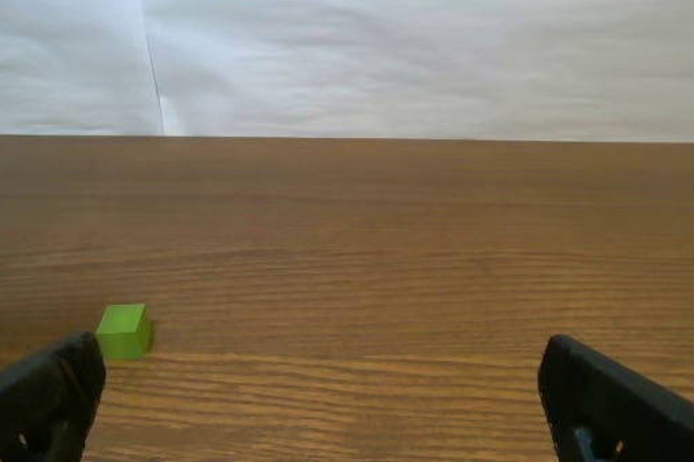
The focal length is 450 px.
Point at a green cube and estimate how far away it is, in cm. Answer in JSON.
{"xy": [123, 331], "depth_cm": 29.4}
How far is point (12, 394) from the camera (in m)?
0.07
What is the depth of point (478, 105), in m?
0.60
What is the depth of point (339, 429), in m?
0.26
